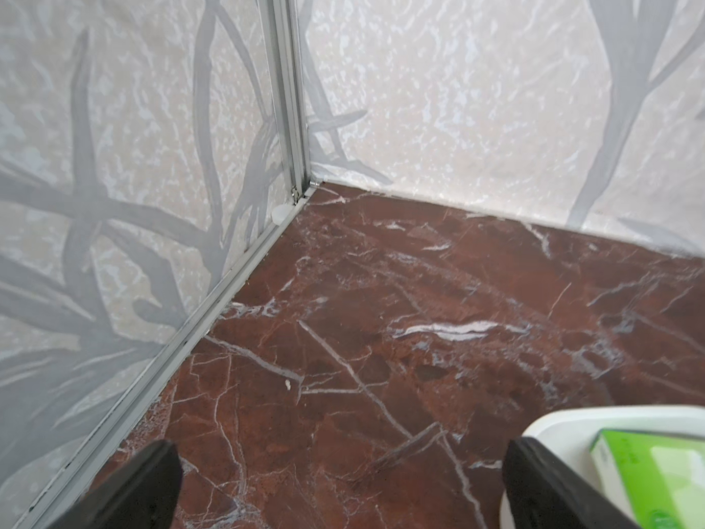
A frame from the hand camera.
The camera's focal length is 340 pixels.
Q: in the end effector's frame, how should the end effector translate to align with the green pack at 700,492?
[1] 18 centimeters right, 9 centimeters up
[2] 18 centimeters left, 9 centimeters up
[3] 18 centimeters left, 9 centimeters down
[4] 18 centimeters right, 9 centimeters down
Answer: [4]
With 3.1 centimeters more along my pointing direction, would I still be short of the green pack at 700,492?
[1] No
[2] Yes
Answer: [2]
